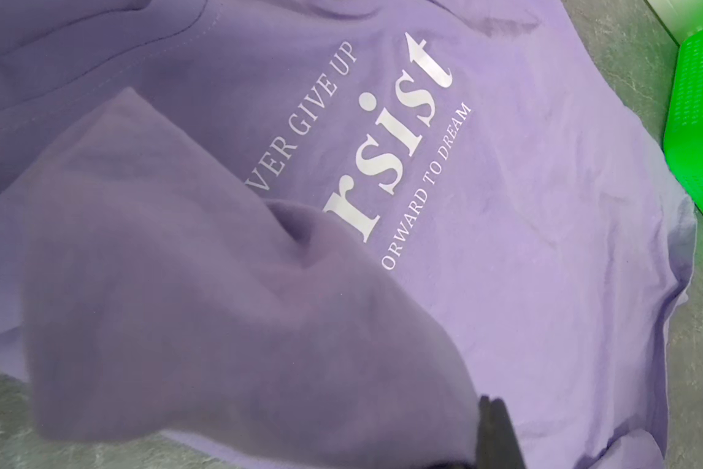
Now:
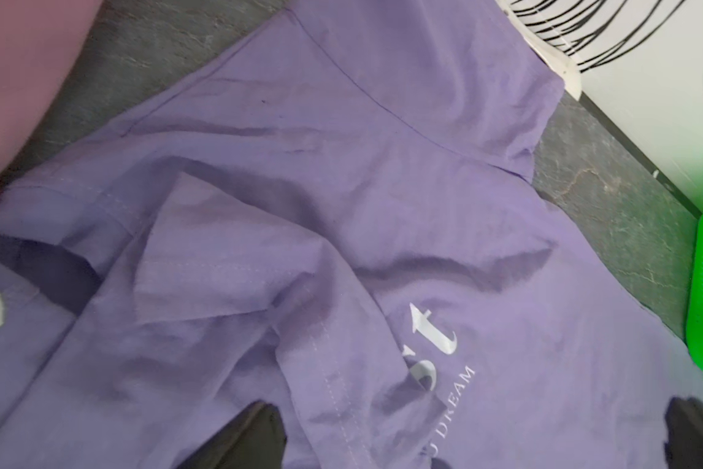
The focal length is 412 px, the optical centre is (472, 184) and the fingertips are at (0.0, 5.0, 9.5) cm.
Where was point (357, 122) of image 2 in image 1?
out of view
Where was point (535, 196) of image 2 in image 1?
out of view
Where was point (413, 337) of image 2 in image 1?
[411, 66]
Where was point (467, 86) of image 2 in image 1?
out of view
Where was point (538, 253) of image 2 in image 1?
[526, 24]
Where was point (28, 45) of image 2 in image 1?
out of view
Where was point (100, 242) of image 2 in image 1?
out of view
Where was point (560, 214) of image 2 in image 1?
out of view
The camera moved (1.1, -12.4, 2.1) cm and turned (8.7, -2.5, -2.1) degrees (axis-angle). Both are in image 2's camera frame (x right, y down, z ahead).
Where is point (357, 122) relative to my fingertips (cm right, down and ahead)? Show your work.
Same point in image 1: out of view, so can't triangulate
Depth ≈ 25.4 cm
Right of the camera ≈ -7.1 cm
Down from the camera ≈ -3.6 cm
Offset = (right, down, depth) - fingertips = (-7.1, -3.6, 25.4) - (0.0, 5.0, 9.5) = (-7.1, -8.6, 15.9) cm
Is that point where the fingertips would close? no
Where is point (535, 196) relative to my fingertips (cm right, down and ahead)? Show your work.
Same point in image 1: out of view, so can't triangulate
Depth ≈ 33.1 cm
Right of the camera = (x - centre x) · depth / focal length = (535 - 472) · 33.1 / 412 = 5.1 cm
Down from the camera = (y - centre y) · depth / focal length = (196 - 184) · 33.1 / 412 = 1.0 cm
Offset = (right, down, depth) - fingertips = (5.1, 1.0, 33.1) - (0.0, 5.0, 9.5) = (5.1, -4.0, 23.6) cm
Is that point where the fingertips would close? no
